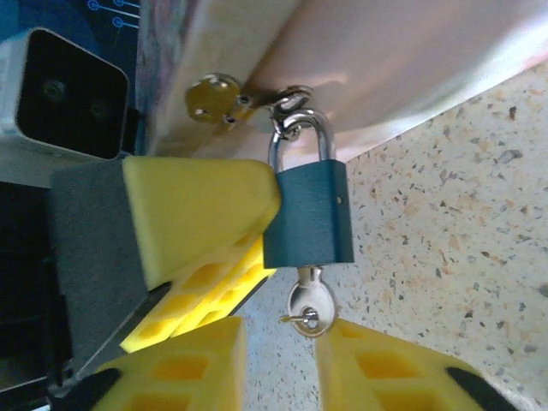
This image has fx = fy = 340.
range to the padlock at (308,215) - 0.077 metres.
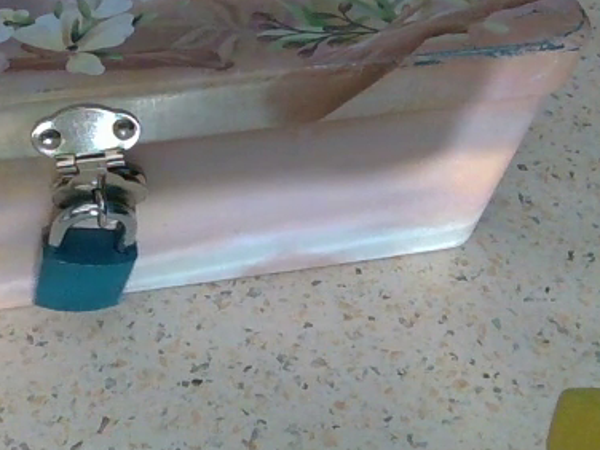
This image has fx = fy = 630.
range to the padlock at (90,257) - 0.151 metres.
